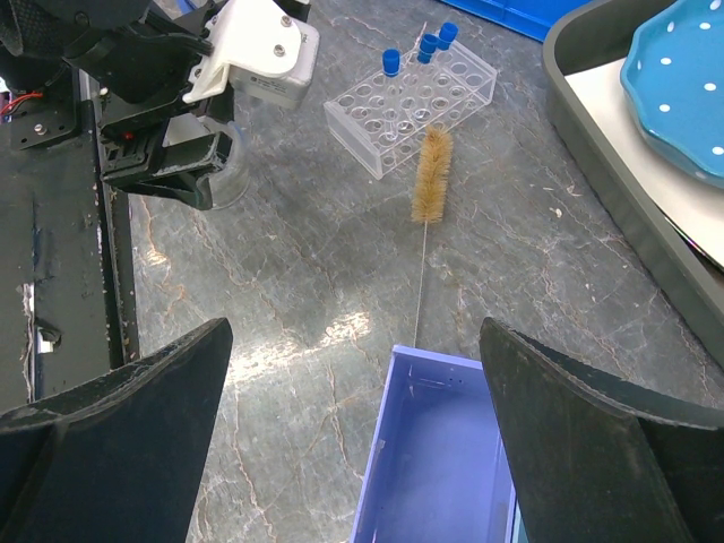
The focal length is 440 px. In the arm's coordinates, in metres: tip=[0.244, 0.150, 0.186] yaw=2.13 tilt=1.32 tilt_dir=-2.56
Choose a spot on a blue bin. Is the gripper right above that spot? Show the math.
Blue bin: pixel (438, 483)
Spot straight below the gripper: (380, 412)
Gap right in the image ≈ 0.035 m
Gap up in the image ≈ -0.046 m
Image right, in the arm's axes = (cos(yaw), sin(yaw)) = (cos(2.13), sin(2.13)) = (-0.531, 0.848)
Image up, in the arm's axes = (-sin(yaw), cos(yaw)) = (-0.848, -0.531)
Move = gap right * image right + gap up * image up = 0.035 * (-0.531, 0.848) + (-0.046) * (-0.848, -0.531) = (0.020, 0.054) m
Goal = tip + move = (0.244, 0.150) + (0.020, 0.054) = (0.264, 0.204) m
Distance to move = sqrt(0.020^2 + 0.054^2) = 0.058 m
Lined up (within 0.02 m)? 0.058 >= 0.02, so no
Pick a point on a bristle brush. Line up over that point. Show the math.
Bristle brush: pixel (436, 153)
Spot straight below the gripper: (380, 412)
Gap right in the image ≈ 0.054 m
Gap up in the image ≈ 0.199 m
Image right, in the arm's axes = (cos(yaw), sin(yaw)) = (cos(2.13), sin(2.13)) = (-0.531, 0.848)
Image up, in the arm's axes = (-sin(yaw), cos(yaw)) = (-0.848, -0.531)
Move = gap right * image right + gap up * image up = 0.054 * (-0.531, 0.848) + 0.199 * (-0.848, -0.531) = (-0.197, -0.060) m
Goal = tip + move = (0.244, 0.150) + (-0.197, -0.060) = (0.047, 0.090) m
Distance to move = sqrt((-0.197)^2 + (-0.060)^2) = 0.206 m
Lined up to begin with (within 0.02 m)? 0.206 >= 0.02, so no
